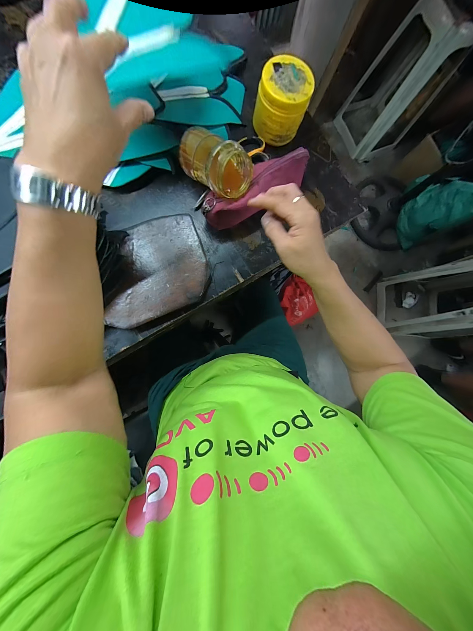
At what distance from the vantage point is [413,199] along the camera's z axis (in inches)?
45.35

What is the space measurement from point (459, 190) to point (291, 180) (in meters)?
1.103

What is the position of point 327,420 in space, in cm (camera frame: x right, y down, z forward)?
(10.2, 11.7, 23.1)

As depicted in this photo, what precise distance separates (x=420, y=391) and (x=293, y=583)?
0.767ft

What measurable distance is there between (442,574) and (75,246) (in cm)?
35.0

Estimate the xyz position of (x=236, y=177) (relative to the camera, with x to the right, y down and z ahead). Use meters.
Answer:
(0.000, -0.253, 0.378)

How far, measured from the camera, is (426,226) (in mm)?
1130

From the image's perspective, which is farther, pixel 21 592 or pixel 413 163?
pixel 413 163

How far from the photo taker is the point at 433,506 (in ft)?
0.488

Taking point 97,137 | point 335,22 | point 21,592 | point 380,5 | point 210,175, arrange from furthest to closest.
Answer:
point 380,5 → point 335,22 → point 210,175 → point 97,137 → point 21,592

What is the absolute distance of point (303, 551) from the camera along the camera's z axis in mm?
147

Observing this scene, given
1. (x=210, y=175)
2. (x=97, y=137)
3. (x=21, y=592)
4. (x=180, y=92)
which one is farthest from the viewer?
(x=180, y=92)

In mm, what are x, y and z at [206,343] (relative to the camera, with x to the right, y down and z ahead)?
(-164, 153, 1123)

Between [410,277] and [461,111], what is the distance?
102.3 centimetres

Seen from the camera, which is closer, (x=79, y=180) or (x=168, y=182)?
(x=79, y=180)

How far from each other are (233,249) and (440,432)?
15.15 inches

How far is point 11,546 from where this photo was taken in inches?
5.26

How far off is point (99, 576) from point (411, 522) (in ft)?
0.701

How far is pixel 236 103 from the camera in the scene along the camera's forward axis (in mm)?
429

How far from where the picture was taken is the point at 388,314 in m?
1.223

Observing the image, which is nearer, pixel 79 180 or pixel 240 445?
pixel 79 180

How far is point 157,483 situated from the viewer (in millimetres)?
194

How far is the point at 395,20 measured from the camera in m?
1.124
